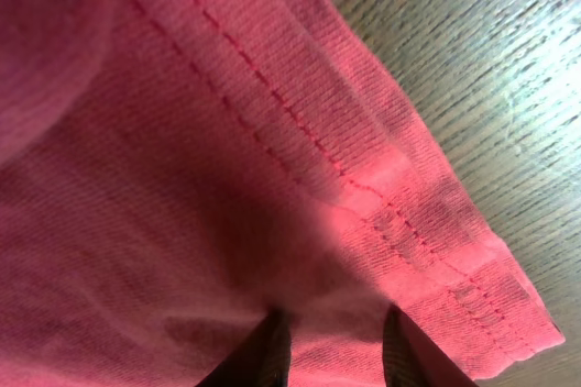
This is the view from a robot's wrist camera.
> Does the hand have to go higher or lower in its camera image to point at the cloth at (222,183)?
up
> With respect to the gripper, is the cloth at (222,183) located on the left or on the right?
left
